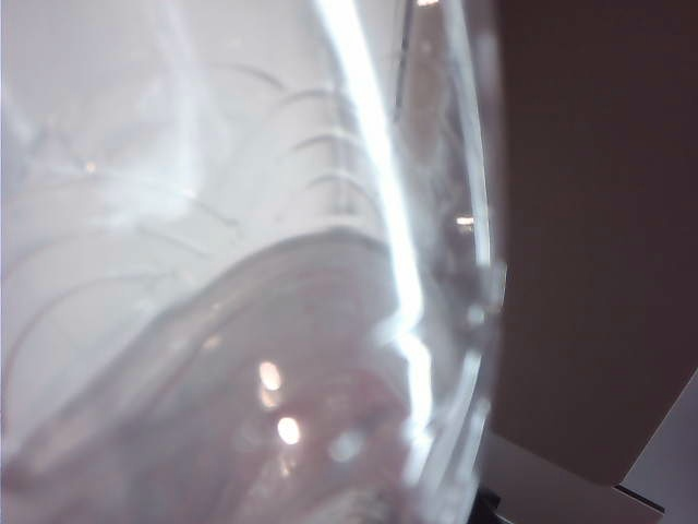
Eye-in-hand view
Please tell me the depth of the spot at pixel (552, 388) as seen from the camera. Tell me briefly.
The spot at pixel (552, 388) appears at a camera distance of 66.1 cm.
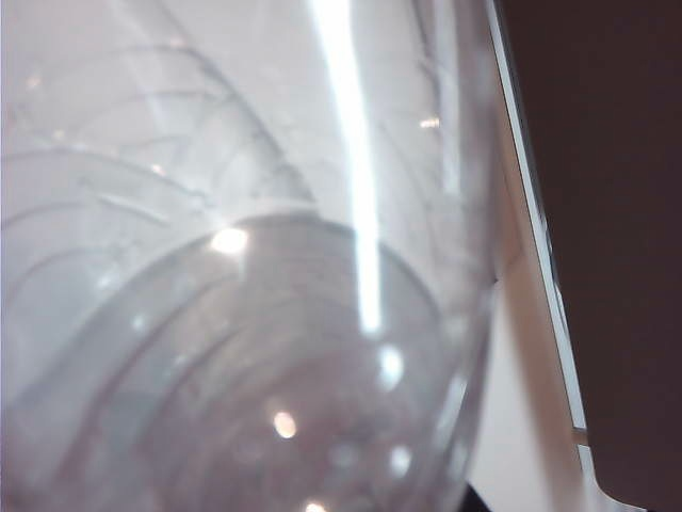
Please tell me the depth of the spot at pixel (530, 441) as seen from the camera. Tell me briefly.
The spot at pixel (530, 441) appears at a camera distance of 58.3 cm.
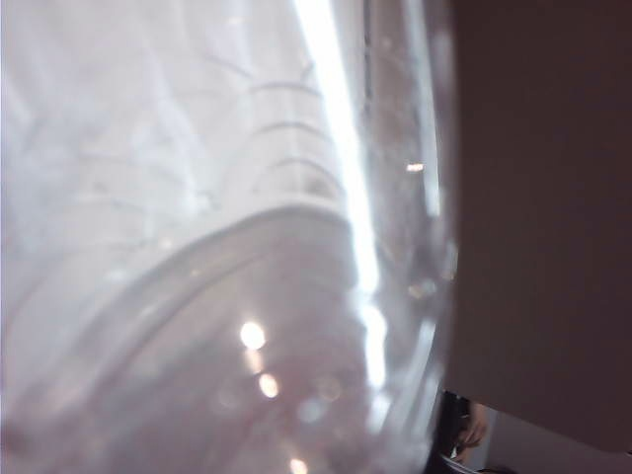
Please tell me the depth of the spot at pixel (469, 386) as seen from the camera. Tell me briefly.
The spot at pixel (469, 386) appears at a camera distance of 68.0 cm.
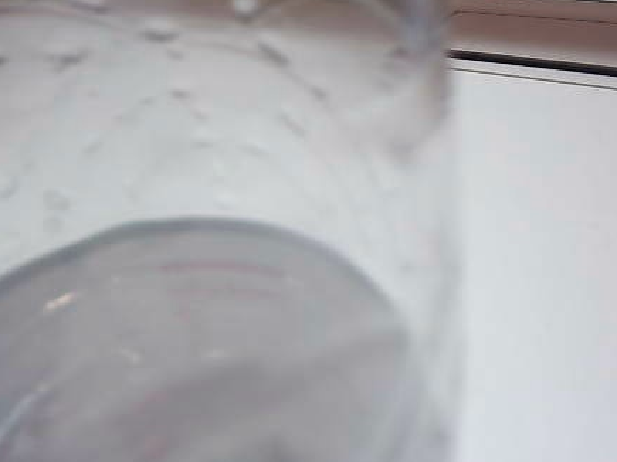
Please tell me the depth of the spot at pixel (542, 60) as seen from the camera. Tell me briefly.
The spot at pixel (542, 60) appears at a camera distance of 44.9 cm.
